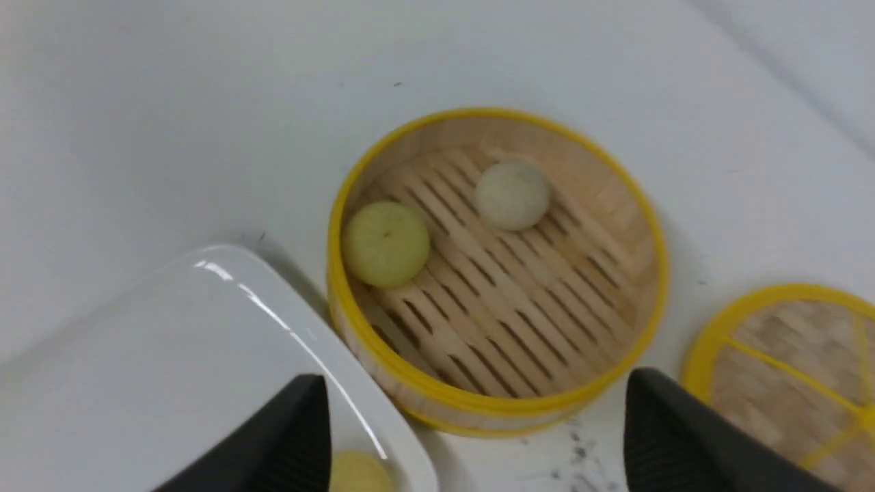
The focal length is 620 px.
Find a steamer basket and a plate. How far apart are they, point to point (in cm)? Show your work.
Steamer basket: at (493, 344), depth ≈ 40.0 cm
Plate: at (128, 393), depth ≈ 37.4 cm
Offset in the image plane ≈ 22.3 cm
Depth offset = 40.0 - 37.4 = 2.6 cm
Total distance = sqrt(offset in the image plane^2 + depth offset^2) = sqrt(22.3^2 + 2.6^2) = 22.5 cm
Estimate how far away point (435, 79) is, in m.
0.54
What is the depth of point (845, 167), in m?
0.55
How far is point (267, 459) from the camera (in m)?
0.09
